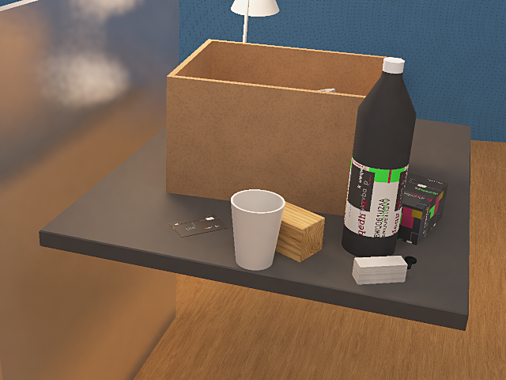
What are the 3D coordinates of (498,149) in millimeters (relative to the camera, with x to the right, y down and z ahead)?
(1304, -216, 3821)

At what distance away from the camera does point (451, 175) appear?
147.9 cm

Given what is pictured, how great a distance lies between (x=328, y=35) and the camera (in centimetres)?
372.1

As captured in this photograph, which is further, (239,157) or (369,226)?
(239,157)

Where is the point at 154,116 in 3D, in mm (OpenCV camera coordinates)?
(-250, -186, 1826)

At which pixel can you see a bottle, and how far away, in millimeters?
[379,165], 1078 millimeters

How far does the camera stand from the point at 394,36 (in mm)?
3709

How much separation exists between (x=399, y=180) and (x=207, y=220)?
338 mm

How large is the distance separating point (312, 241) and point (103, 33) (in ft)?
2.19

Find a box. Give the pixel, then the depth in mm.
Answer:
[421, 207], 1170 mm

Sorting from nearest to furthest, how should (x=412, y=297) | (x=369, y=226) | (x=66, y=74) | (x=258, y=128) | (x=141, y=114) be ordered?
(x=412, y=297) < (x=369, y=226) < (x=258, y=128) < (x=66, y=74) < (x=141, y=114)

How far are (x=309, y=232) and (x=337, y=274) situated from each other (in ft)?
0.26

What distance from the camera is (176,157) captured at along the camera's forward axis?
51.01 inches

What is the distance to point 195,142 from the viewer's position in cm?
127.6

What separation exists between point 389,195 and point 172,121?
410mm

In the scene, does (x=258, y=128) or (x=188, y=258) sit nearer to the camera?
(x=188, y=258)

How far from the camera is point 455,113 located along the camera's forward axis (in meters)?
3.87

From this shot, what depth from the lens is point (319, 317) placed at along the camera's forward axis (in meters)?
2.32

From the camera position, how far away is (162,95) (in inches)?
73.01
